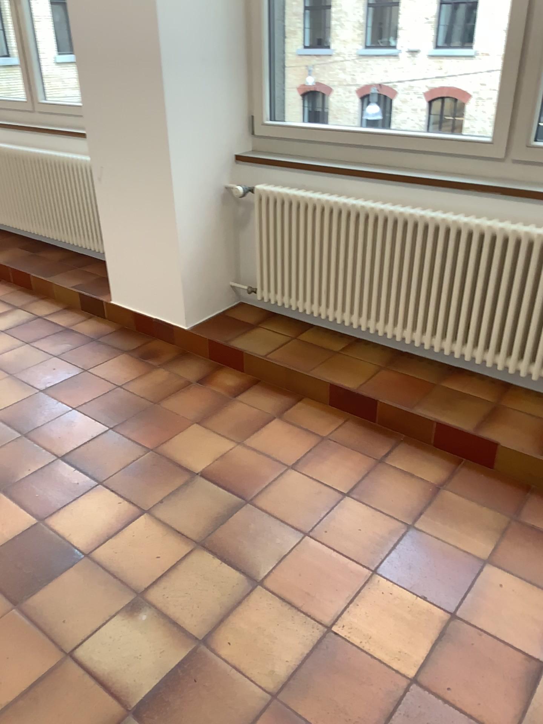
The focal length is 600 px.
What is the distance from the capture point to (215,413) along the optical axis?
8.69 feet

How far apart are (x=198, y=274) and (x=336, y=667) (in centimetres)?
205

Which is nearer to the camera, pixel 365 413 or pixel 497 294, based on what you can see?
pixel 497 294

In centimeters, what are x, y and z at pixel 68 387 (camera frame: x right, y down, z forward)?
(-96, 16, 285)

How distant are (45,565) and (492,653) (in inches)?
52.2

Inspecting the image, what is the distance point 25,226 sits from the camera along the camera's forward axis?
4.42m

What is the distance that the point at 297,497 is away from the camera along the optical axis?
2.15 m

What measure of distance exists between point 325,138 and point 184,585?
2.11 meters

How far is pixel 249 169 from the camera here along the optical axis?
3.04 metres

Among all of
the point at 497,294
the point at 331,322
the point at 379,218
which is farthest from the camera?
the point at 331,322

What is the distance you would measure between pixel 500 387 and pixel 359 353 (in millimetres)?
668

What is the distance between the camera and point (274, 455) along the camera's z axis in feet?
7.79

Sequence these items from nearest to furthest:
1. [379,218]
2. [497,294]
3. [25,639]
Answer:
[25,639], [497,294], [379,218]

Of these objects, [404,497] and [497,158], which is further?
[497,158]

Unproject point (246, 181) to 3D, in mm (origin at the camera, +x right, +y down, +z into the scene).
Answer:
(-124, -881, 3051)

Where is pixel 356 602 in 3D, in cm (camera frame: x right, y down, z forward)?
(25, 72, 174)

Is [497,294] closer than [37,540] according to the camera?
No

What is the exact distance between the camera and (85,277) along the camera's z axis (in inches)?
154

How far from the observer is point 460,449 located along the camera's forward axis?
91.9 inches

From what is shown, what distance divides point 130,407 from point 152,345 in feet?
2.04

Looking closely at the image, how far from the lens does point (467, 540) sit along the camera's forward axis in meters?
1.95

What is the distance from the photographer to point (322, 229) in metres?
2.80

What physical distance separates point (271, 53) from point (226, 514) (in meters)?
2.27
